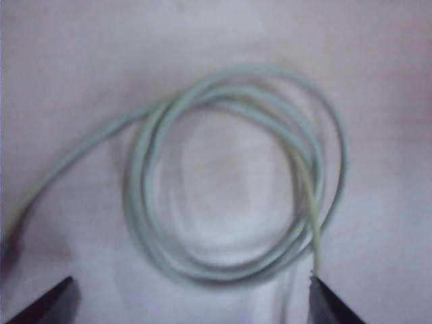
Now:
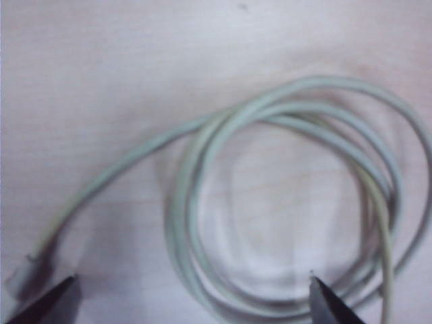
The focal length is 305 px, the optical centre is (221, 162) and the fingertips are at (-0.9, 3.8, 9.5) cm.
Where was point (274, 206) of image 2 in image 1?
[219, 182]
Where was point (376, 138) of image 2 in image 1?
[299, 118]
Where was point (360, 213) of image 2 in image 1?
[291, 182]
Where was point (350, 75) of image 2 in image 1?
[273, 64]
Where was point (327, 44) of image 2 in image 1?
[252, 38]
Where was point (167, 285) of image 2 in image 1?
[129, 260]
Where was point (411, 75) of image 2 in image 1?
[323, 64]
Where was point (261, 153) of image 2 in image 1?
[204, 134]
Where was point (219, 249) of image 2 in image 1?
[174, 224]
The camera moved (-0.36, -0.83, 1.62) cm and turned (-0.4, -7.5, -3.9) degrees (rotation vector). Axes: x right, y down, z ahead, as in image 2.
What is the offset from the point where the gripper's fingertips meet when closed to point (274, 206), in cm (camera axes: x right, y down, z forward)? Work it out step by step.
Same point in image 1: (219, 182)
Lens distortion: small
Corrected for the turn = (219, 182) rotated by (0.4, 7.5, 3.9) degrees = (258, 181)
Disparity in y = 181 − 206 = -25 px
Pixels from centre = 181 − 162 = 19 px
Depth = (focal length × move down − pixels from centre × move ahead) ÷ disparity = (305 × (-0.83) − 19 × 1.62) ÷ (-25) = (-253.15 − 30.78) ÷ (-25) = -283.93 ÷ (-25) = 11.4 cm
Right of the camera = (x − centre x) × depth ÷ focal length = (274 − 221) × 11.4 ÷ 305 = 2.0 cm
Down from the camera = (y − centre y) × depth ÷ focal length = (206 − 162) × 11.4 ÷ 305 = 1.6 cm
From the fingertips = (right, down, depth) − fingertips = (2.0, 1.6, 11.4) − (-0.9, 3.8, 9.5) = (2.9, -2.2, 1.9) cm
Would the fingertips close on that exact spot? no
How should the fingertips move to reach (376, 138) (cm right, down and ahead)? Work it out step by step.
Same point in image 1: (299, 118)
Lens distortion: small
Corrected for the turn = (299, 118) rotated by (0.4, 7.5, 3.9) degrees = (346, 121)
Disparity in x = 346 − 376 = -30 px
Pixels from centre = 346 − 221 = 125 px
Depth = (focal length × move right − pixels from centre × move ahead) ÷ disparity = (305 × (-0.36) − 125 × 1.62) ÷ (-30) = (-109.8 − 202.5) ÷ (-30) = -312.3 ÷ (-30) = 10.4 cm
Right of the camera = (x − centre x) × depth ÷ focal length = (376 − 221) × 10.4 ÷ 305 = 5.3 cm
Down from the camera = (y − centre y) × depth ÷ focal length = (138 − 162) × 10.4 ÷ 305 = -0.8 cm
From the fingertips = (right, down, depth) − fingertips = (5.3, -0.8, 10.4) − (-0.9, 3.8, 9.5) = (6.2, -4.6, 0.9) cm
Would the fingertips close on that exact spot? no
